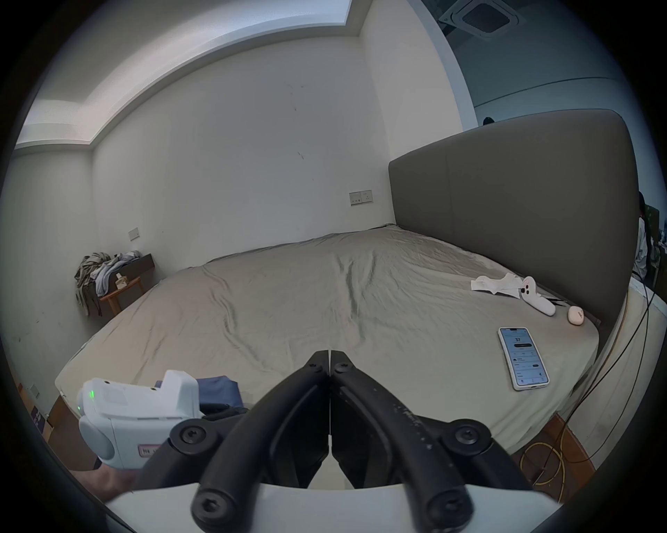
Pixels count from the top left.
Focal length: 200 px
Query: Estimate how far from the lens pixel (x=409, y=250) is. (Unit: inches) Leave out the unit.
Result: 34.7
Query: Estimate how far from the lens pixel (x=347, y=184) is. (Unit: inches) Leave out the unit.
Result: 55.3
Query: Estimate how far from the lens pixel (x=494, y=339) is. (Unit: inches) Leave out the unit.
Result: 11.5
